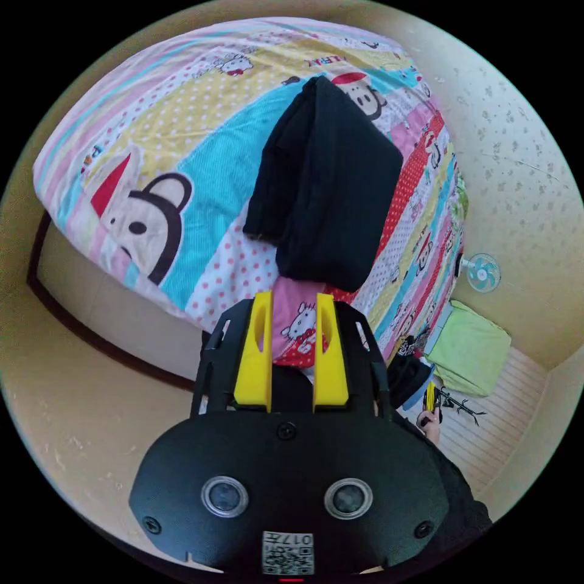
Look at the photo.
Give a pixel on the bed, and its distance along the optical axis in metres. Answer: (201, 182), 0.138 meters
